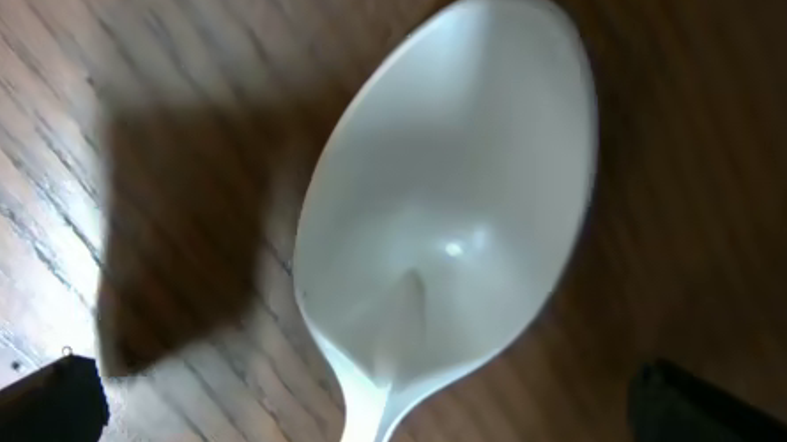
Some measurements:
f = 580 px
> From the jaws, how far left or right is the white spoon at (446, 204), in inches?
right by 0.6
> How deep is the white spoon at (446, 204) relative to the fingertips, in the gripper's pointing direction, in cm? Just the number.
0.6
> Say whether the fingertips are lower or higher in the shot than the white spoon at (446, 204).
lower
